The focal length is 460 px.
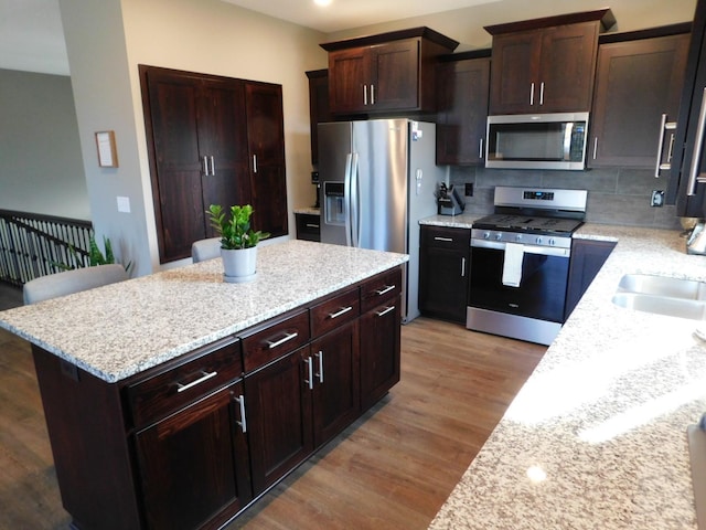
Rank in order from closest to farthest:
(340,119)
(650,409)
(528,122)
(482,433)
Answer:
(650,409)
(482,433)
(528,122)
(340,119)

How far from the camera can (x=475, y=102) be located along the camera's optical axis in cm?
379

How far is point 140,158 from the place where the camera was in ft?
11.1

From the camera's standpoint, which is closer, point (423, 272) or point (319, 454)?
point (319, 454)

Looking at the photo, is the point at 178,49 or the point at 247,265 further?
the point at 178,49

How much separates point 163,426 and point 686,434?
4.66ft

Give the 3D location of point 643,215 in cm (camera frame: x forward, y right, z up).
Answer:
(353, 224, 38)

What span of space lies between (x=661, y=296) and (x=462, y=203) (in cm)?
231

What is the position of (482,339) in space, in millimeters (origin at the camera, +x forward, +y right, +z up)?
(3752, 1064, -611)

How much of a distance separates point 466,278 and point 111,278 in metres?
2.68

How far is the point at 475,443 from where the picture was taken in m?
2.44

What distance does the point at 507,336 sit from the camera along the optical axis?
12.3 feet

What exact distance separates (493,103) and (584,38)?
2.39ft

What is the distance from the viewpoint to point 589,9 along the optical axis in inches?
138

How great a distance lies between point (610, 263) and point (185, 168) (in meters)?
3.06

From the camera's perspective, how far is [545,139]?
3.48 metres

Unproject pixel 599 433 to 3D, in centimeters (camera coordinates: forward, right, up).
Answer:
(97, 52, -36)

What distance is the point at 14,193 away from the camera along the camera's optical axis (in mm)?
6742

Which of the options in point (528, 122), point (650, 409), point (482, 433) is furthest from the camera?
point (528, 122)

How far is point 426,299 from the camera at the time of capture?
13.6ft

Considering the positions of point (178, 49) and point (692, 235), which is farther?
point (178, 49)

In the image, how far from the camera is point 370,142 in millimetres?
3814

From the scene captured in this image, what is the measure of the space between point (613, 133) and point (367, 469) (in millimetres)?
2845
